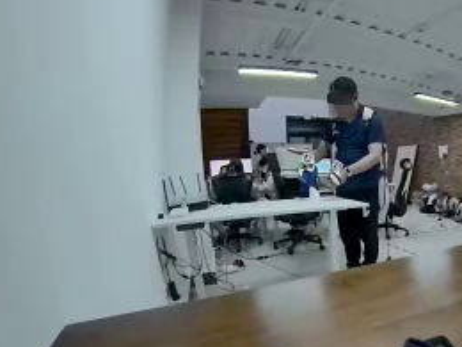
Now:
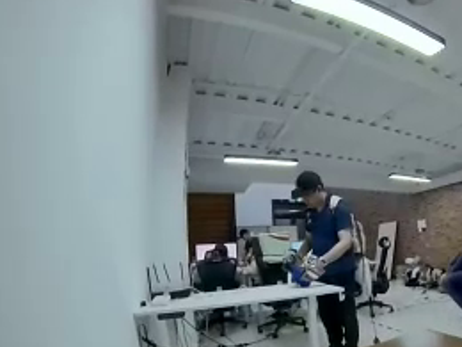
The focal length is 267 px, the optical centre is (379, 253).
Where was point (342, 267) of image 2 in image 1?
[366, 182]
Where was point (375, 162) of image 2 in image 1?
[400, 79]
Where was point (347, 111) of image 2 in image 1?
[375, 20]
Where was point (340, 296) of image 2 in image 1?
[364, 211]
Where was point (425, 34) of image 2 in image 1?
out of view
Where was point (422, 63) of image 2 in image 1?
out of view
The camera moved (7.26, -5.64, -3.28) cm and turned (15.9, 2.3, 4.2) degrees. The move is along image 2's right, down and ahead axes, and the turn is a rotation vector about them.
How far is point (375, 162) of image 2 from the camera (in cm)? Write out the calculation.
In image 1: (400, 79)
Lens distortion: too large to triangulate
Estimated depth ≈ 407.4 cm
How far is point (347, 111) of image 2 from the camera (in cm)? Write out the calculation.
In image 1: (375, 20)
Lens distortion: too large to triangulate
Estimated depth ≈ 284.7 cm
